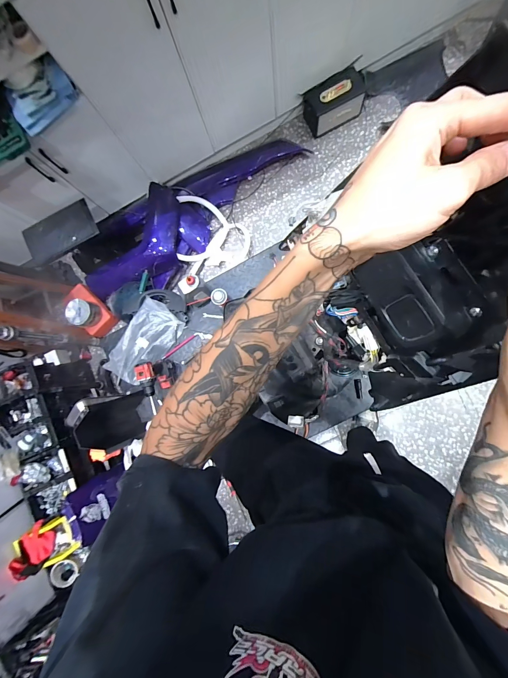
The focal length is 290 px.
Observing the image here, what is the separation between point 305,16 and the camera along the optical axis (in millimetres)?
1095

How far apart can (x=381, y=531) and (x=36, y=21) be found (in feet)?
4.992

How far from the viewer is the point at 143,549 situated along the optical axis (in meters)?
0.207

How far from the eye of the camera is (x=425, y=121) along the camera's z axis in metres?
0.169

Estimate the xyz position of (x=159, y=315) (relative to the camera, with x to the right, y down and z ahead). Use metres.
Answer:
(-0.412, -0.102, 1.252)

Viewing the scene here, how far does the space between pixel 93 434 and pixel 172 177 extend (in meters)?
1.305

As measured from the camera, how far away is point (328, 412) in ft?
3.733

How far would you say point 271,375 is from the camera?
55.2 cm

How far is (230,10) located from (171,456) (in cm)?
146.4

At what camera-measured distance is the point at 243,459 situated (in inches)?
21.88

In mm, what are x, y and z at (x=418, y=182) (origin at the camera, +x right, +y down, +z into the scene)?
(97, -92, 170)

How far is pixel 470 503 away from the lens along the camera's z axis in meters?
0.233

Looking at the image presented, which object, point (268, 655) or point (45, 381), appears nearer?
point (268, 655)

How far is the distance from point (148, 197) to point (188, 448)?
1.603 m

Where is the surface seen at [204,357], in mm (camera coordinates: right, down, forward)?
(-43, 16, 250)

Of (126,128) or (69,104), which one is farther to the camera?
(126,128)

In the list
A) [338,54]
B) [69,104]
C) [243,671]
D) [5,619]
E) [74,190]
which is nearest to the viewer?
[243,671]

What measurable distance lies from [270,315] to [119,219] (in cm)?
183.1

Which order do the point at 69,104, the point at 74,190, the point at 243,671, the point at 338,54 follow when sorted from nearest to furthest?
the point at 243,671, the point at 69,104, the point at 338,54, the point at 74,190

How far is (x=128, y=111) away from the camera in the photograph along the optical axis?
1184 mm

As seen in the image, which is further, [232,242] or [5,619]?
[232,242]

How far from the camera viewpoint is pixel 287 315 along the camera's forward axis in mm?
225

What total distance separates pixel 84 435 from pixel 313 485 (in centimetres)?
77.3
